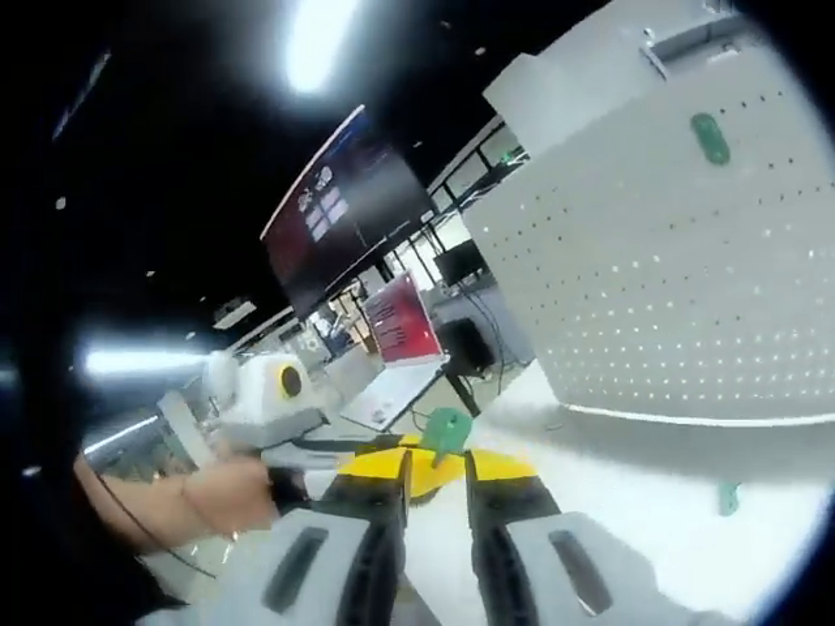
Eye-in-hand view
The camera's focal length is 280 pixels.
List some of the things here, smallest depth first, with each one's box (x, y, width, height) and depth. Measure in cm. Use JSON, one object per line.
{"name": "large black display screen", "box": [261, 107, 171, 210], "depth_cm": 60.0}
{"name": "laptop", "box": [341, 273, 108, 159], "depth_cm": 79.3}
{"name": "black computer monitor", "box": [434, 240, 53, 46], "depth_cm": 296.8}

